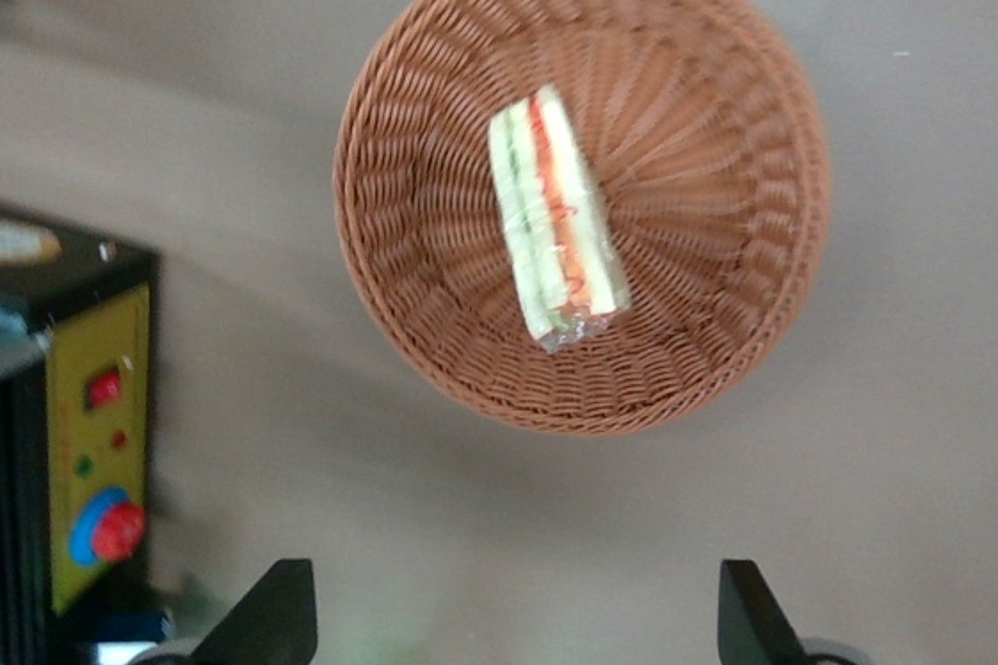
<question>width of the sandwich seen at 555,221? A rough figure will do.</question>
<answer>Approximately 6 centimetres</answer>
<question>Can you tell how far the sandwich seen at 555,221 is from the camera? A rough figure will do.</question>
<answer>Approximately 37 centimetres</answer>
